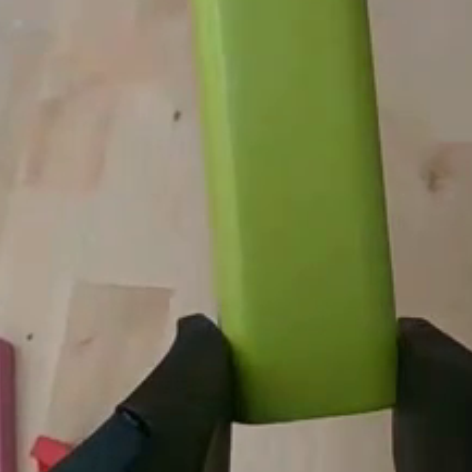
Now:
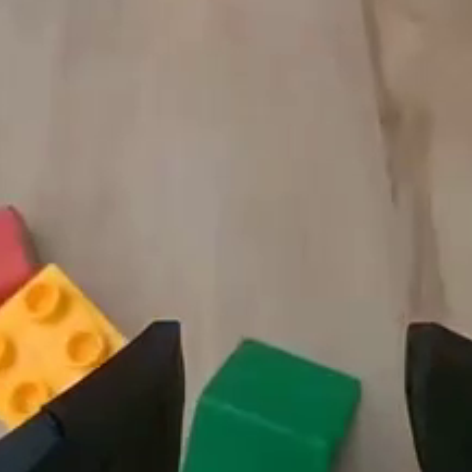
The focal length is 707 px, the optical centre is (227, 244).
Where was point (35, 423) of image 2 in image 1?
on the gripper
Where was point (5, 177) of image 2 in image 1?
out of view
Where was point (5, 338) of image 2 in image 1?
out of view
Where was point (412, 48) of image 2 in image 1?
out of view
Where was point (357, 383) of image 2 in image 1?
out of view
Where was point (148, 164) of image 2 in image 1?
out of view
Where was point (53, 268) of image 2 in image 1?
out of view
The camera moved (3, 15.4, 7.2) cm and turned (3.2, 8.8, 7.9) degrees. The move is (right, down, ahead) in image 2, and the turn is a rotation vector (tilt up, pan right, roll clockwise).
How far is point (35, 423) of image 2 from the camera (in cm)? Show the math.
Same point in image 1: it moves with the camera, so can't triangulate
Depth by eye ≈ 7.2 cm
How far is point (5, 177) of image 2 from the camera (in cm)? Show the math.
Same point in image 1: out of view, so can't triangulate
Depth by eye ≈ 20.4 cm
